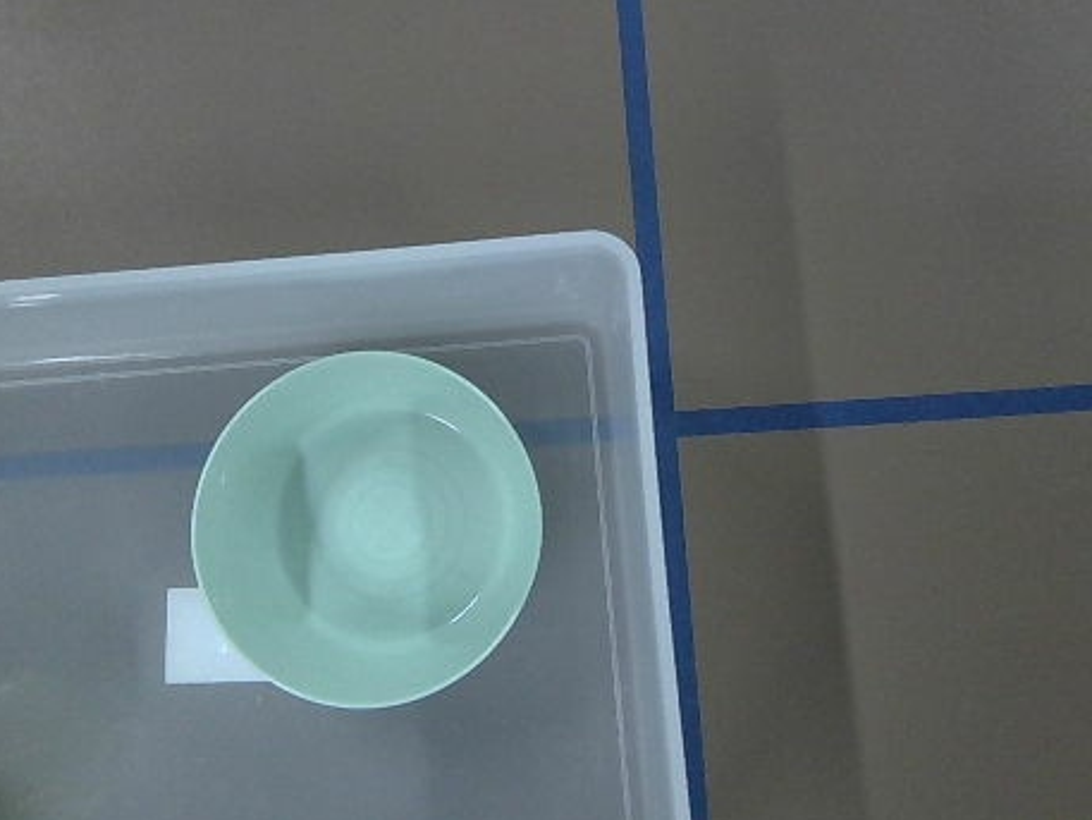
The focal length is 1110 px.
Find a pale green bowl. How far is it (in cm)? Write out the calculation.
Pixel: (364, 508)
Opposite edges: (290, 372), (446, 685)
Size in pixels = sqrt((446 - 290)^2 + (685 - 372)^2) = 350 px
True size ≈ 12.1 cm
Depth = focal length * true size / size in pixels = 1110 * 12.1 / 350 = 38.4 cm
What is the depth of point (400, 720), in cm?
41.0
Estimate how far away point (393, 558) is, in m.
0.418
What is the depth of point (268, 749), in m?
0.409
